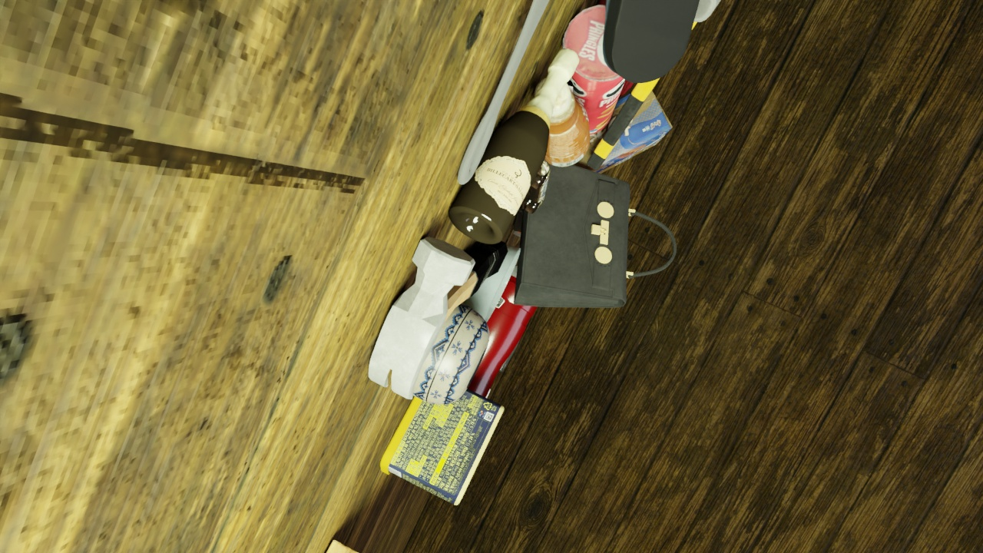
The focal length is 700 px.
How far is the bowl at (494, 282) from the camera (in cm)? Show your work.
Edges: (520, 248), (473, 310)
Physical size across the line of sight ≈ 9.4 cm
Apparent size = √((520 - 473)² + (310 - 248)²) = 78 px
Distance = focal length × physical size / apparent size = 700 × 9.4 / 78 = 84.4 cm
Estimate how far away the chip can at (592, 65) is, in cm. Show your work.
Edges: (577, 13), (607, 124)
Physical size across the line of sight ≈ 12.7 cm
Apparent size = √((607 - 577)² + (124 - 13)²) = 115 px
Distance = focal length × physical size / apparent size = 700 × 12.7 / 115 = 77.3 cm
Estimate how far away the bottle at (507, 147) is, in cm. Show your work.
Edges: (568, 49), (472, 240)
Physical size across the line of sight ≈ 17.0 cm
Apparent size = √((568 - 472)² + (240 - 49)²) = 214 px
Distance = focal length × physical size / apparent size = 700 × 17.0 / 214 = 55.6 cm
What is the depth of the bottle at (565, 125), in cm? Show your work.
Edges: (570, 86), (561, 167)
Physical size across the line of sight ≈ 8.0 cm
Apparent size = √((570 - 561)² + (167 - 86)²) = 81 px
Distance = focal length × physical size / apparent size = 700 × 8.0 / 81 = 69.1 cm
